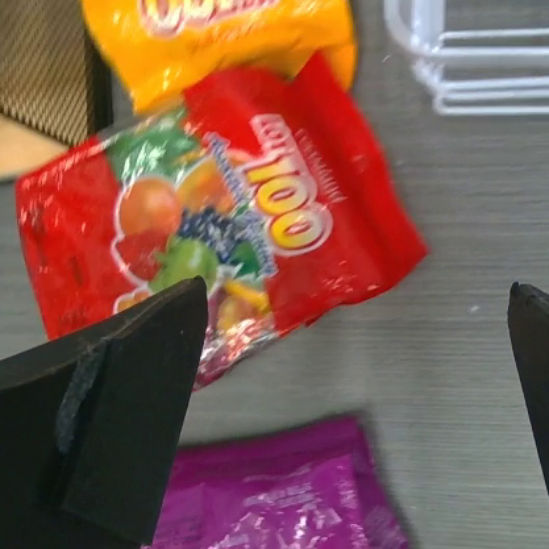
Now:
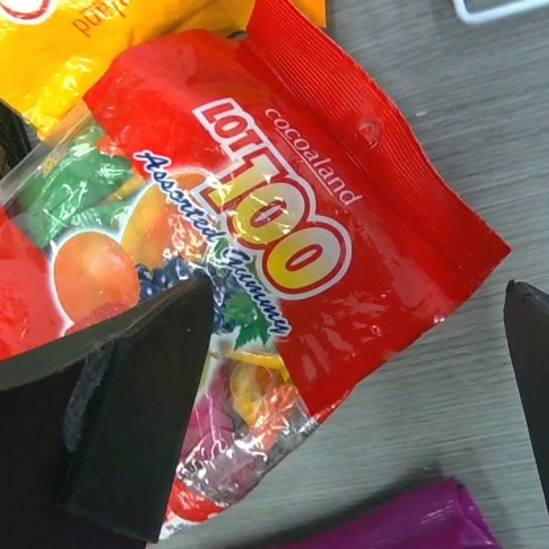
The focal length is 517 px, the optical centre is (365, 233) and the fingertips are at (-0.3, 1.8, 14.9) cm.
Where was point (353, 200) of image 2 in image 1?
[339, 199]
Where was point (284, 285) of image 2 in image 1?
[279, 243]
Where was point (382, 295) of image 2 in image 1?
[342, 265]
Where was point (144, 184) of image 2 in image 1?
[204, 156]
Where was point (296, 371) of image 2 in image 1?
[273, 300]
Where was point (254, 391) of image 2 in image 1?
[234, 317]
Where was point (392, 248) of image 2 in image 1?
[356, 237]
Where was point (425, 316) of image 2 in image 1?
[367, 287]
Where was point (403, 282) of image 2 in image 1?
[357, 260]
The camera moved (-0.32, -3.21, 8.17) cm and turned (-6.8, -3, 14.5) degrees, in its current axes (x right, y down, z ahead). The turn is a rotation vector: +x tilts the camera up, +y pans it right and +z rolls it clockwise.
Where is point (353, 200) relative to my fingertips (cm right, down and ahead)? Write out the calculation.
Same point in image 1: (339, 199)
Lens distortion: small
Without the rotation = (339, 199) rotated by (6.8, 3, -14.5) degrees = (350, 142)
Shift in y = 142 - 200 = -58 px
Pixels from centre = 142 - 233 = -91 px
Depth = (focal length * move down - pixels from centre * move ahead) / shift = (517 * (-3.21) - (-91) * 8.17) / (-58) = (-1659.57 - (-743.47)) / (-58) = -916.1 / (-58) = 15.8 cm
Right of the camera = (x - centre x) * depth / focal length = (353 - 365) * 15.8 / 517 = -0.4 cm
Down from the camera = (y - centre y) * depth / focal length = (200 - 233) * 15.8 / 517 = -1.0 cm
From the fingertips = (right, down, depth) - fingertips = (-0.4, -1.0, 15.8) - (-0.3, 1.8, 14.9) = (-0.1, -2.8, 0.9) cm
Between the fingers? no
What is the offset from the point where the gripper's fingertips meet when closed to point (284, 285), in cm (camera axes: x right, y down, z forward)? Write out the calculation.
Same point in image 1: (279, 243)
Lens distortion: small
Without the rotation = (279, 243) rotated by (6.8, 3, -14.5) degrees = (304, 200)
Shift in y = 200 - 285 = -85 px
Pixels from centre = 200 - 233 = -33 px
Depth = (focal length * move down - pixels from centre * move ahead) / shift = (517 * (-3.21) - (-33) * 8.17) / (-85) = (-1659.57 - (-269.61)) / (-85) = -1389.96 / (-85) = 16.4 cm
Right of the camera = (x - centre x) * depth / focal length = (284 - 365) * 16.4 / 517 = -2.6 cm
Down from the camera = (y - centre y) * depth / focal length = (285 - 233) * 16.4 / 517 = 1.6 cm
From the fingertips = (right, down, depth) - fingertips = (-2.6, 1.6, 16.4) - (-0.3, 1.8, 14.9) = (-2.3, -0.2, 1.5) cm
Between the fingers? maybe
